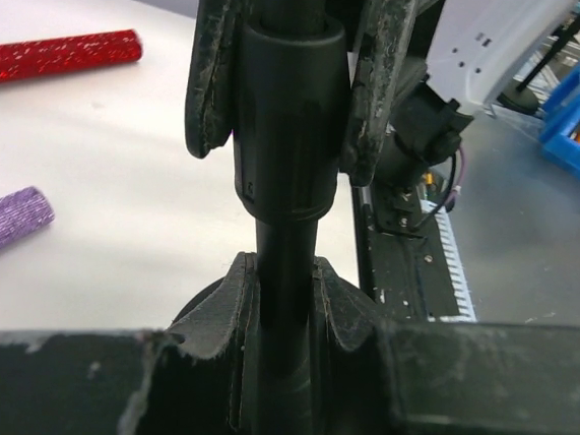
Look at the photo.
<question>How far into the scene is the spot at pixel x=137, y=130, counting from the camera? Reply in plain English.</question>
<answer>It's 18.5 inches away.</answer>
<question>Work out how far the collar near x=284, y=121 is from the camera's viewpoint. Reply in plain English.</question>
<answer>3.2 inches from the camera.</answer>
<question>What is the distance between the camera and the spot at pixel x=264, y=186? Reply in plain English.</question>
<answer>It's 3.6 inches away.</answer>
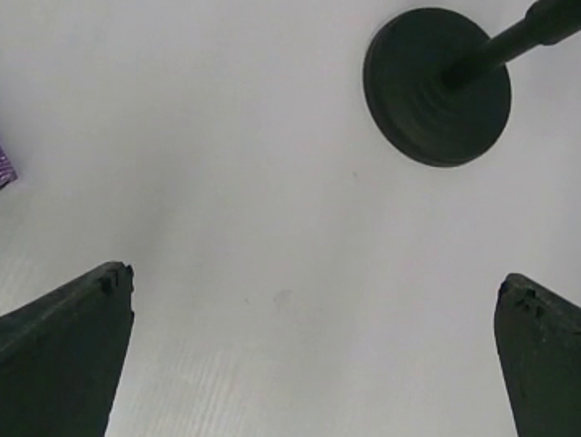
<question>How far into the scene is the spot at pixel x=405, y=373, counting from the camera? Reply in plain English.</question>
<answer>It's 15.6 inches away.</answer>
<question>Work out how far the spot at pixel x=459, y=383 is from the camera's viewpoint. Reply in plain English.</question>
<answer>16.0 inches from the camera.</answer>
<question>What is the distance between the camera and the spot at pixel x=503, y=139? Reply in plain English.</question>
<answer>It's 17.6 inches away.</answer>
